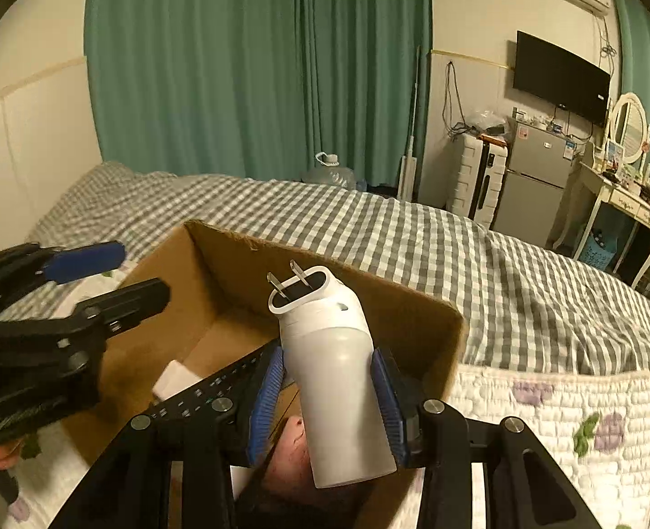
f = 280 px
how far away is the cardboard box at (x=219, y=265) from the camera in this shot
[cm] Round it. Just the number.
22
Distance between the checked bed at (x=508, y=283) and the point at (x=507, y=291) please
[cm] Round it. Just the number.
1
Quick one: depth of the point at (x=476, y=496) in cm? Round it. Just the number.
13
